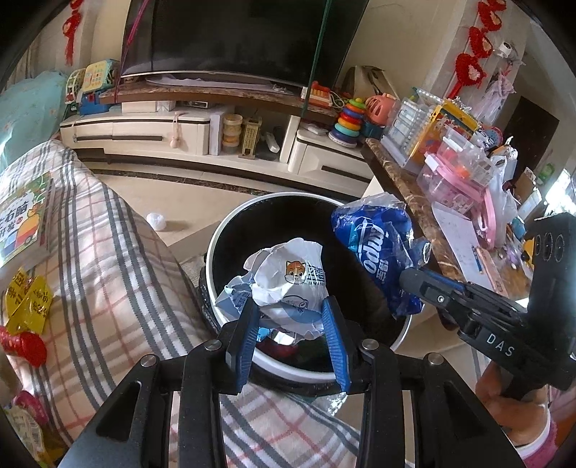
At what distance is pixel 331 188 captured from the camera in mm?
1082

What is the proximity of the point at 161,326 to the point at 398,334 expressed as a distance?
0.189 metres

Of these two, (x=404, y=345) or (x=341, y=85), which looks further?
(x=341, y=85)

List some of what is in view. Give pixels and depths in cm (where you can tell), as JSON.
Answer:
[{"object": "crumpled white wrapper", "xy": [288, 277], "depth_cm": 11.0}, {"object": "blue plastic bag", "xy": [374, 245], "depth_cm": 14.4}, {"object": "yellow wrapper", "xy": [30, 302]}, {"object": "white bin", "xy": [306, 374], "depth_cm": 12.9}, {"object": "red wrapper", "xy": [25, 345]}, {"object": "plaid cloth", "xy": [107, 273], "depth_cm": 14.6}]

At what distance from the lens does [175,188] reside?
0.939 m

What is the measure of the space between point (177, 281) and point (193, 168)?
101.0 cm

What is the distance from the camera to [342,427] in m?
0.133

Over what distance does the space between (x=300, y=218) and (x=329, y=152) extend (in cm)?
78.8

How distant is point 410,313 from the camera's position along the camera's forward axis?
15.8cm

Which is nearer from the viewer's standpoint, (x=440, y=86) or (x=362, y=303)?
(x=362, y=303)

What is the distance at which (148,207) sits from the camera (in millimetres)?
832

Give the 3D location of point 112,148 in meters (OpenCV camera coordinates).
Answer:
(-0.995, -0.552, 0.838)

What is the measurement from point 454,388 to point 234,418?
134 mm

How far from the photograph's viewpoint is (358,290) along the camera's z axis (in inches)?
10.55

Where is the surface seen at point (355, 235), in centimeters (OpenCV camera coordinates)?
(4.3, -0.8, 14.6)

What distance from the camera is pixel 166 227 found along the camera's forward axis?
795 millimetres

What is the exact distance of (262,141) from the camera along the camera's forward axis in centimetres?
110.0

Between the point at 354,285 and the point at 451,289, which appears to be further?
the point at 354,285
